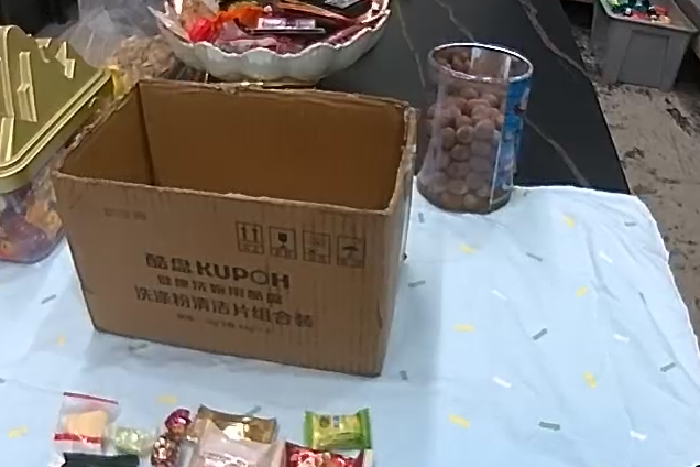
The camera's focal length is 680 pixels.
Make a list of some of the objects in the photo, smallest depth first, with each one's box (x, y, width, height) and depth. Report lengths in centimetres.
brown cardboard box: [56, 80, 359, 296], 40.9 cm
green candy packet: [304, 409, 68, 44], 44.3 cm
clear plastic jar: [417, 43, 116, 170], 60.5 cm

